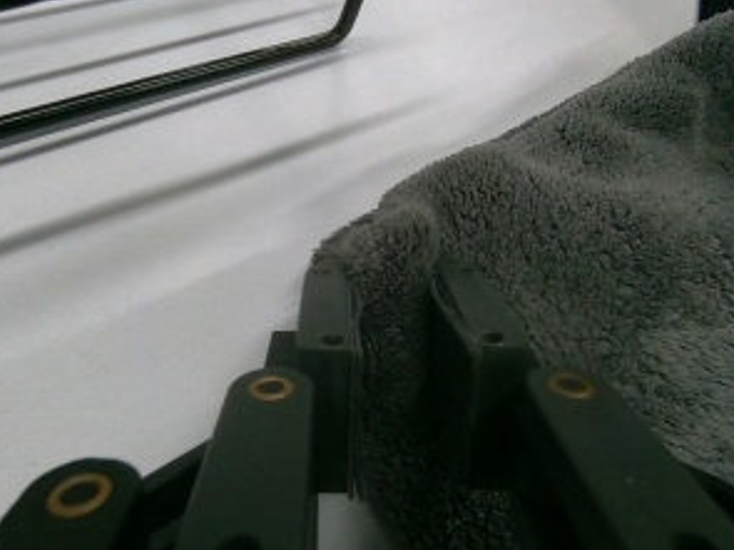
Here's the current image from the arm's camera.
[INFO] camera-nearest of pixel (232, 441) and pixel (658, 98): Pixel (232, 441).
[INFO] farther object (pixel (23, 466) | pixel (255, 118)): Pixel (255, 118).
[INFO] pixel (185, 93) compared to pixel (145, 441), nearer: Pixel (145, 441).
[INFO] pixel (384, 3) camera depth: 16.3 cm.
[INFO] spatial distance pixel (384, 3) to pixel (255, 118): 6.2 cm.
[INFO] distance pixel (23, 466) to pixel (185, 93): 8.8 cm.
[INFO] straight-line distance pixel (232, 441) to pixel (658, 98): 12.5 cm.
